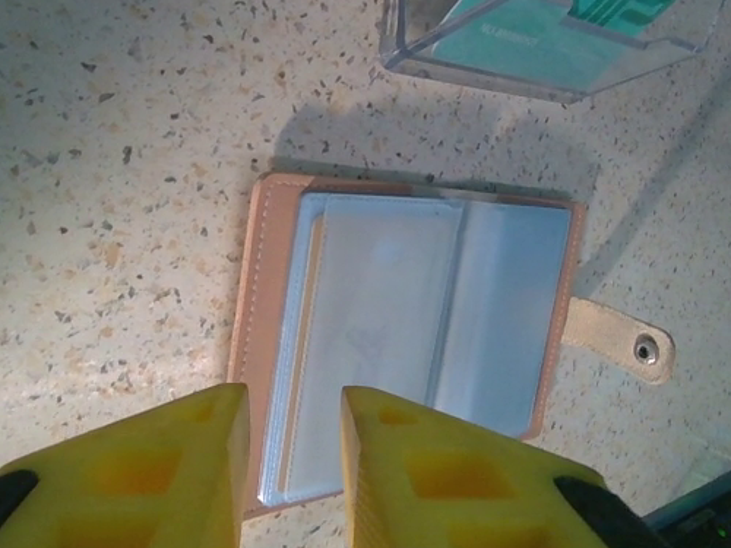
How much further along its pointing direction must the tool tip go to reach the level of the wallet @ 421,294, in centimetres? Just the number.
8.4
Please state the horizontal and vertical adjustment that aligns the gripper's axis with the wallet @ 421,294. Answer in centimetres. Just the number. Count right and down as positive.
(4.1, 3.6)
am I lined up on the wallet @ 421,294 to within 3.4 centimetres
no
